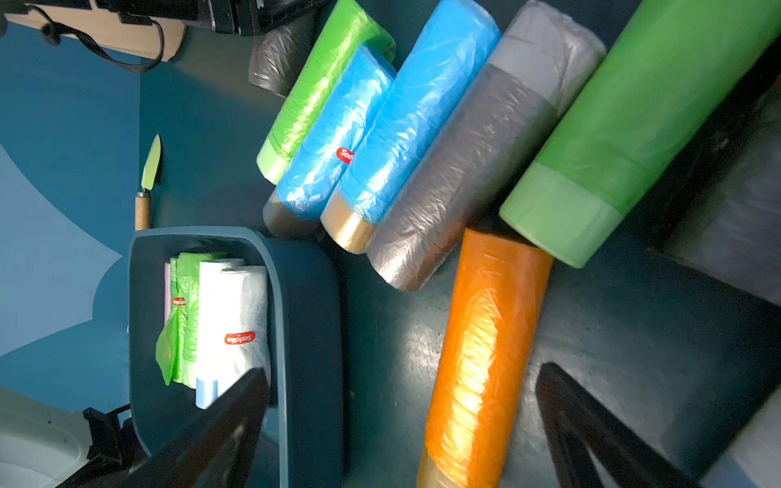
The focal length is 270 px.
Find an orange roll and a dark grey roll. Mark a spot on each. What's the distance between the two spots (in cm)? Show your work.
Orange roll: pixel (502, 268), depth ≈ 12.9 cm
Dark grey roll: pixel (283, 46), depth ≈ 23.2 cm
Difference across the image ≈ 21.7 cm
Depth difference = 23.2 − 12.9 = 10.3 cm
Distance = √(difference across the image² + depth difference²) = √(21.7² + 10.3²) = 24.0 cm
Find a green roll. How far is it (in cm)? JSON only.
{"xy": [687, 46], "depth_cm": 9.3}
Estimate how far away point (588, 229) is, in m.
0.11
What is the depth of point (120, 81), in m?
0.56
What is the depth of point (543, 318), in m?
0.15
